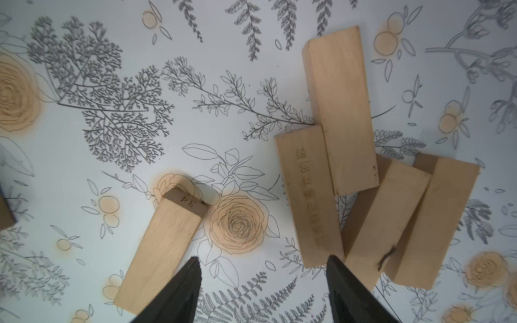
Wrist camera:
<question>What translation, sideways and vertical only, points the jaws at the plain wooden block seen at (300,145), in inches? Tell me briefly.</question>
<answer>Approximately 0.8 inches right and 2.1 inches up.</answer>
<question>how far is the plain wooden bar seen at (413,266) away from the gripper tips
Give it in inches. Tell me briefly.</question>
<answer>Something like 3.8 inches.</answer>
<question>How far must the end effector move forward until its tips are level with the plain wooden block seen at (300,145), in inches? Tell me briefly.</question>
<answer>1.1 inches in the pointing direction.</answer>
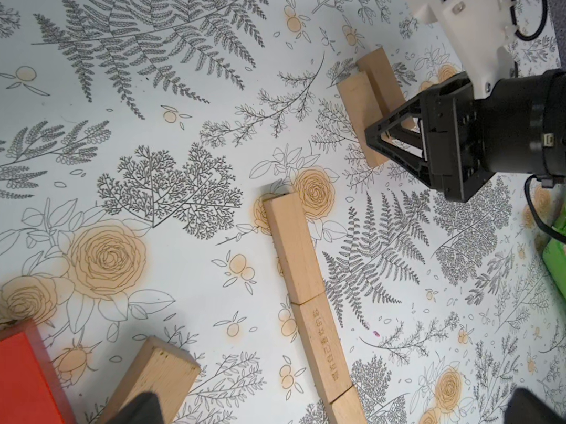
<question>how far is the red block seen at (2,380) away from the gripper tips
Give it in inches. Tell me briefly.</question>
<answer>Something like 6.3 inches.</answer>
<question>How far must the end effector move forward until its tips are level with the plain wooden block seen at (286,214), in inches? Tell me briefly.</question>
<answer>6.5 inches in the pointing direction.</answer>
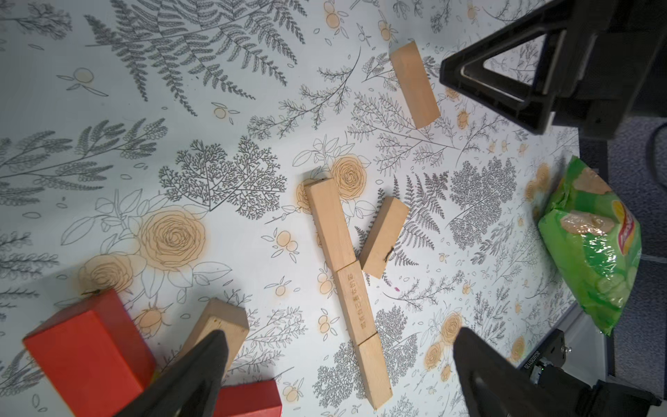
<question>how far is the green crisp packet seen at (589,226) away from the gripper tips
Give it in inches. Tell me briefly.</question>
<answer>Something like 16.5 inches.</answer>
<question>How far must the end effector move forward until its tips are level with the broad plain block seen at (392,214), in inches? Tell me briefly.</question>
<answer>5.6 inches in the pointing direction.</answer>
